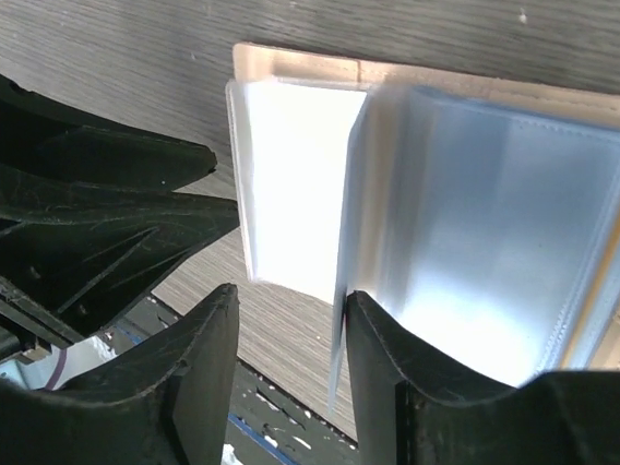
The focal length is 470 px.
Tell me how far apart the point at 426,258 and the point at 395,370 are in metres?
0.088

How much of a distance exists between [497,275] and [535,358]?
30mm

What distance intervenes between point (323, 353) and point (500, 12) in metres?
0.170

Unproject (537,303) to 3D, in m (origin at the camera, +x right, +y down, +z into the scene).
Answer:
(0.070, 0.022, 0.146)

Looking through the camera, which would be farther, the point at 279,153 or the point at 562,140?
the point at 279,153

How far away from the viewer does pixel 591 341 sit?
14.1 cm

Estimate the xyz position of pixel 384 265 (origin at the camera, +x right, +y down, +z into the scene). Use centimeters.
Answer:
(2.8, 1.3, 17.7)

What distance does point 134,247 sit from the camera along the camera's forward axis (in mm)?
175

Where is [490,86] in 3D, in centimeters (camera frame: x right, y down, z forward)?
(5.2, -4.2, 13.8)

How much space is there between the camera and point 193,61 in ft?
0.687

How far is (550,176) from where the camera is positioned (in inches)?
5.15

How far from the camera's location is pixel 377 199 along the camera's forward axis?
0.542ft

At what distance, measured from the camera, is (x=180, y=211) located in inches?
6.97

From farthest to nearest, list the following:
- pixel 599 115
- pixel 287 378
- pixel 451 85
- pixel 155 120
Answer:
pixel 287 378 → pixel 155 120 → pixel 451 85 → pixel 599 115

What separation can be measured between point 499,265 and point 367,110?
0.209 feet

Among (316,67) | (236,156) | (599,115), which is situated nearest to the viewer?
(599,115)

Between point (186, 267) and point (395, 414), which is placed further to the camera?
point (186, 267)

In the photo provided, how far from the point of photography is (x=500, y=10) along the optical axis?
0.129 metres

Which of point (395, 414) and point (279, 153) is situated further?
point (279, 153)

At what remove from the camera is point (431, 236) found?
161 millimetres

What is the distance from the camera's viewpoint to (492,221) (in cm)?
14.5

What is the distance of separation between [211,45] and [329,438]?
0.216 meters

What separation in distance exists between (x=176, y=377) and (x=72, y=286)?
111 millimetres
